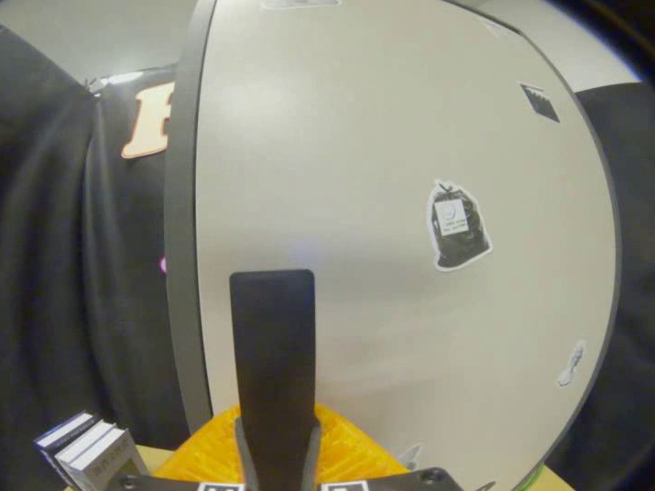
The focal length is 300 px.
[INFO] farther-by the black bag sticker at x=458, y=224 vs the flat black handle at x=272, y=354: 5.2 cm
[INFO] the spot at x=291, y=342 depth from viewpoint: 10.0 cm
[INFO] camera range to the spot at x=143, y=227: 65.5 cm
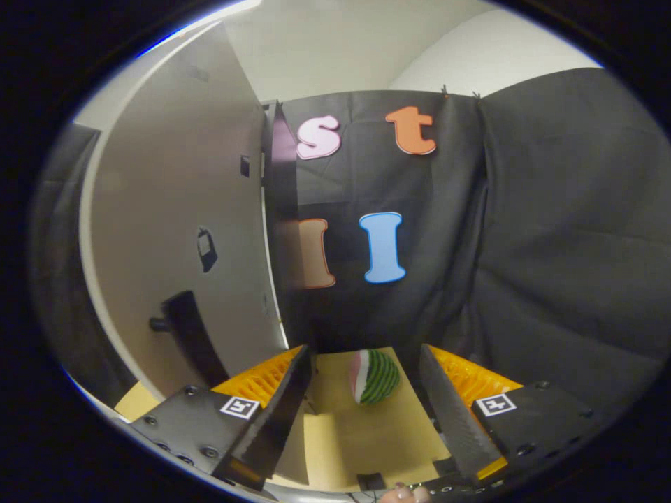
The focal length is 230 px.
[INFO] the spot at x=520, y=300 depth from viewpoint: 56.5 cm
[INFO] camera range to the spot at x=344, y=272: 91.7 cm
